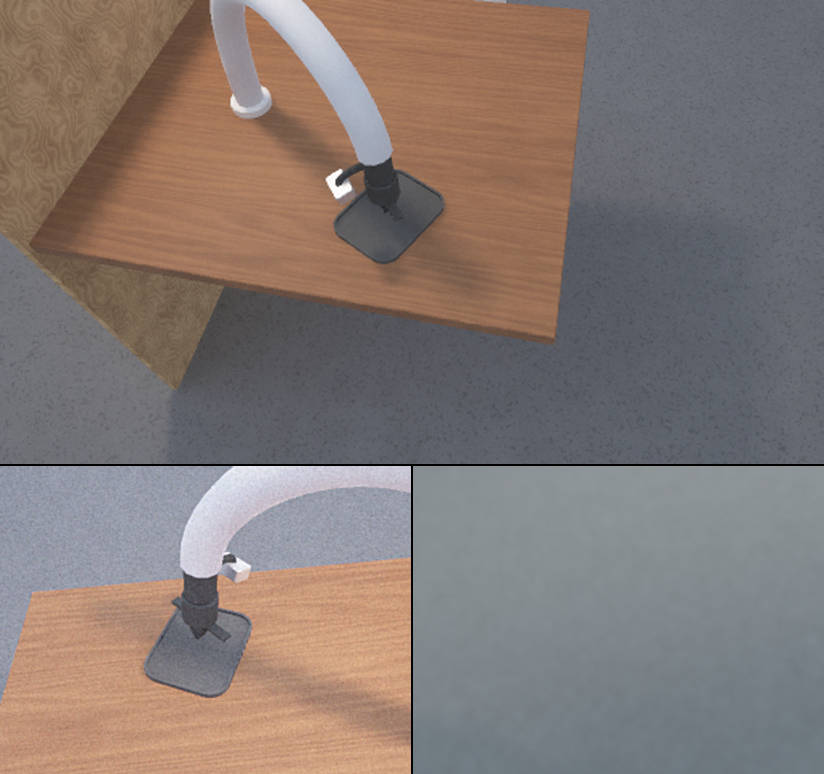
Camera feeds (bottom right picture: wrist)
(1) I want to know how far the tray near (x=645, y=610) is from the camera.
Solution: 12.4 centimetres.
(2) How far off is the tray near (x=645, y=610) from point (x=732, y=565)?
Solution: 2.0 centimetres.
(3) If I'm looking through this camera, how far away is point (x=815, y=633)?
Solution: 12.2 centimetres.
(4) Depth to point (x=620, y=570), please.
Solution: 12.2 centimetres.
